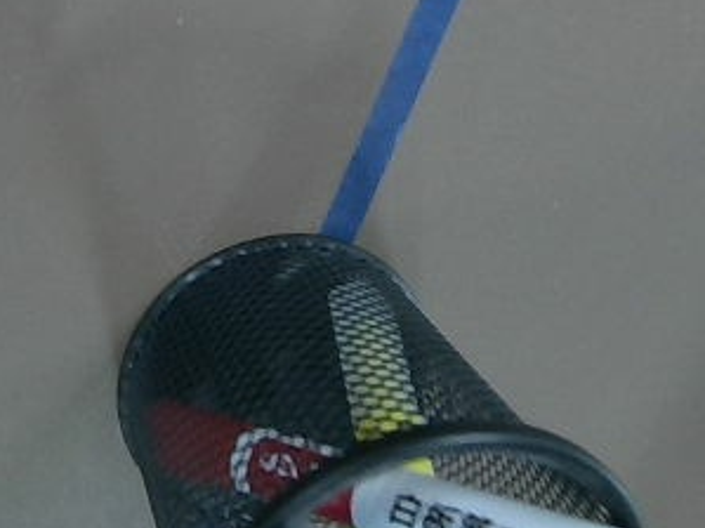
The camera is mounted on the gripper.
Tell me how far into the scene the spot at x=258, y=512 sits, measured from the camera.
200 mm
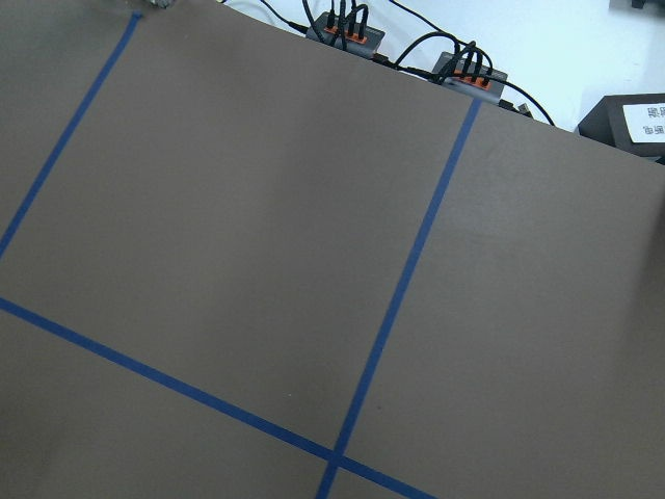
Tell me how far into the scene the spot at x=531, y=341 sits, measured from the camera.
461 mm
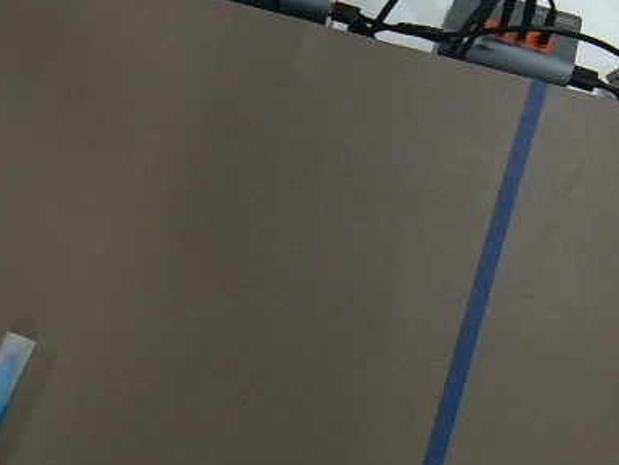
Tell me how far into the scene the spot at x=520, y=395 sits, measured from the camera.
377 mm
